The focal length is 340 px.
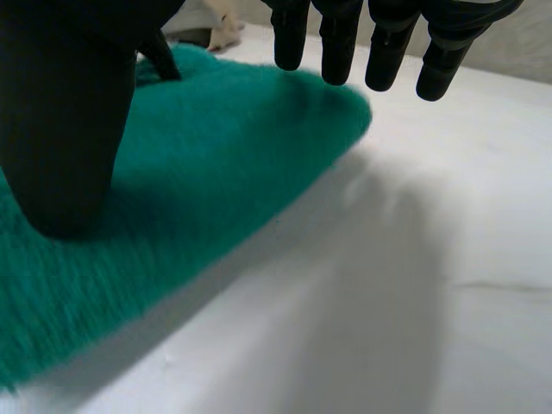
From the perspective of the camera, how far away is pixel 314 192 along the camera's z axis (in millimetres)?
195

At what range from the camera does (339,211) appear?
18.1cm

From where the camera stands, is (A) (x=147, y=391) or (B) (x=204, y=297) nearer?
(A) (x=147, y=391)

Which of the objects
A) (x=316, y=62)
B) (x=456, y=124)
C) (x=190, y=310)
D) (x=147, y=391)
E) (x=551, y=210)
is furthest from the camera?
(x=316, y=62)

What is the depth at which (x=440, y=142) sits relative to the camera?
0.264 metres

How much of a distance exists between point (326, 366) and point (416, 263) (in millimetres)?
69

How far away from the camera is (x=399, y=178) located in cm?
21.4

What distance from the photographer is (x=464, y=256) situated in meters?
0.159

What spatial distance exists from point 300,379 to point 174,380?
0.130 ft

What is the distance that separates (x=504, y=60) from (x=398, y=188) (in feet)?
1.540

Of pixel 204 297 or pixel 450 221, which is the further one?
pixel 450 221

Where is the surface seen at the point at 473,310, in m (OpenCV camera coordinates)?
(0.080, 0.042, 0.133)

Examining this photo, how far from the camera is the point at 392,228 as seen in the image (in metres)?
0.173

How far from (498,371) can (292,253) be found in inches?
3.36

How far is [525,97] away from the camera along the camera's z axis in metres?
0.411

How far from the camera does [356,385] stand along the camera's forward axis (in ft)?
0.349

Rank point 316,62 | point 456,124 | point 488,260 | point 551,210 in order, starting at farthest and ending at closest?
point 316,62 → point 456,124 → point 551,210 → point 488,260

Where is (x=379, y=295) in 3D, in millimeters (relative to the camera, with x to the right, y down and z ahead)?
(43, 37, 137)

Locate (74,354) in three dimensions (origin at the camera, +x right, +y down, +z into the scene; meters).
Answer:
(-0.066, 0.050, 0.112)

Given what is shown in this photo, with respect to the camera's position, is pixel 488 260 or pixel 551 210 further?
pixel 551 210

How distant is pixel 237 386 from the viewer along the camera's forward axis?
0.104 meters

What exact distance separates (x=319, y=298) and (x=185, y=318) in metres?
0.052

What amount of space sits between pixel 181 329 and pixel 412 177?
16.6cm
